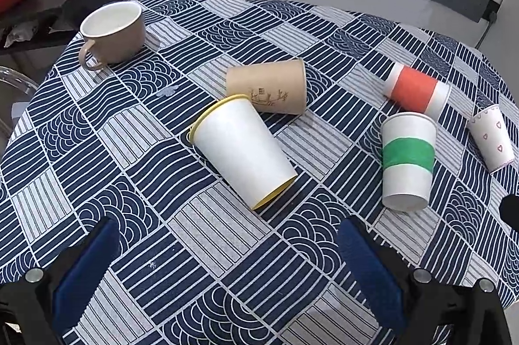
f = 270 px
The longest visible dimension of the brown kraft paper cup at (267, 86) is 8.6 cm.
The span of the brown kraft paper cup at (267, 86) from edge to edge is 5.5 cm.
Of the navy-and-white patterned cloth at (149, 279) and the beige ceramic mug at (114, 33), the more distant from the viewpoint is the beige ceramic mug.
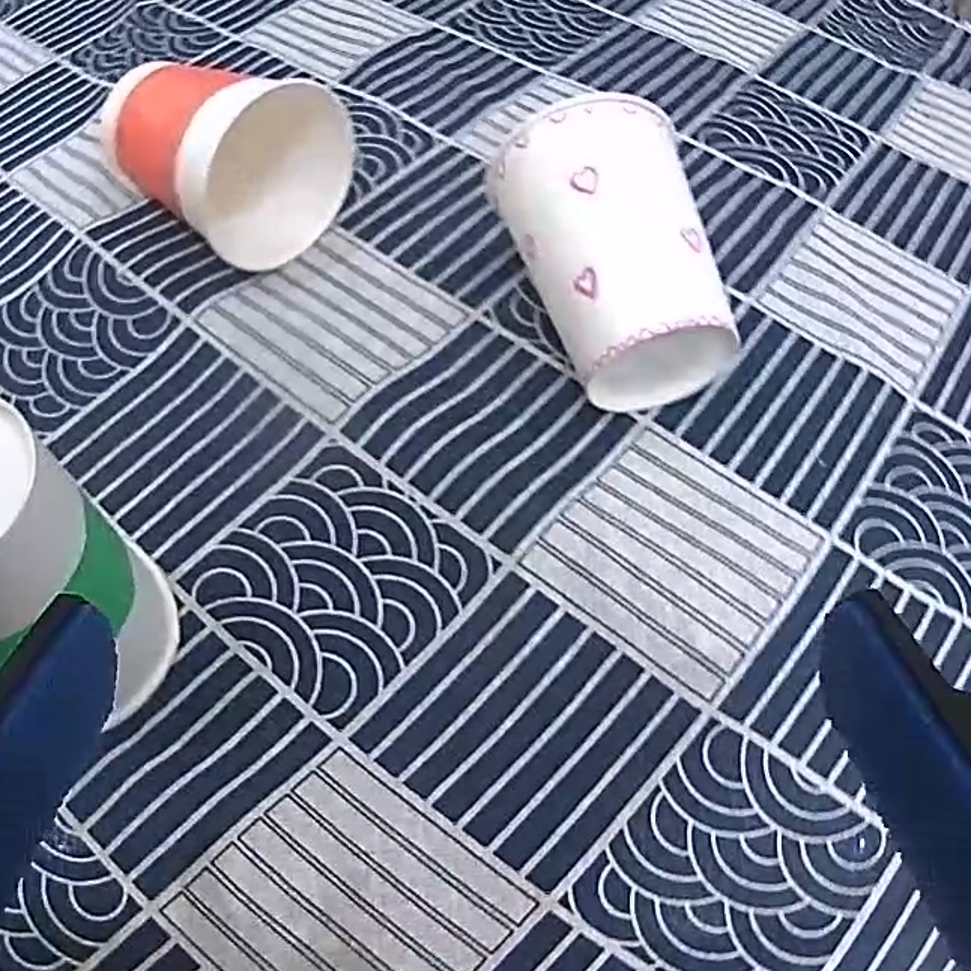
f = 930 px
The longest visible dimension of the heart-print cup at (617, 262) is 10.8 cm.
The span of the red-and-white cup at (233, 164) from edge to edge is 6.2 cm.
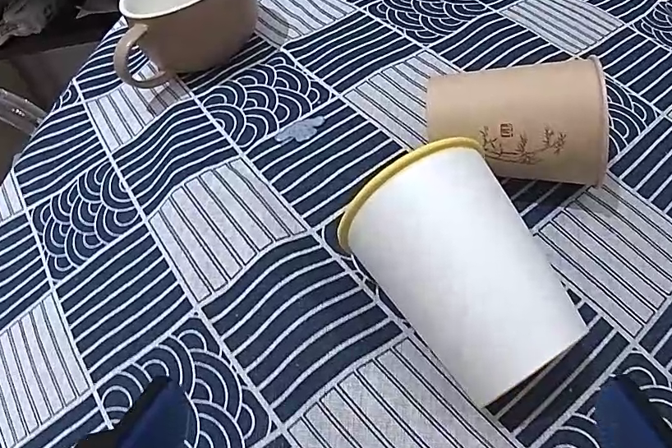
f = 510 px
The span of the brown cup at (517, 122) from edge to edge is 5.5 cm.
